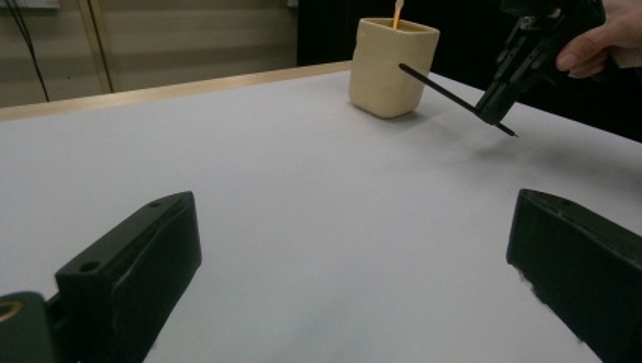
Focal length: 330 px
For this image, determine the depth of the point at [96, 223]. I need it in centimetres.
Roughly 22.5 centimetres.
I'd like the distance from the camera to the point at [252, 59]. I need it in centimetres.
The point at [252, 59] sits about 171.2 centimetres away.
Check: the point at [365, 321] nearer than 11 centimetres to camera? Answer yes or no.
No.
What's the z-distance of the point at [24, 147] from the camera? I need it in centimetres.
28.8 centimetres or so.
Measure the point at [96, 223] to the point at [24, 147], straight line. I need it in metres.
I'd say 0.137 metres.
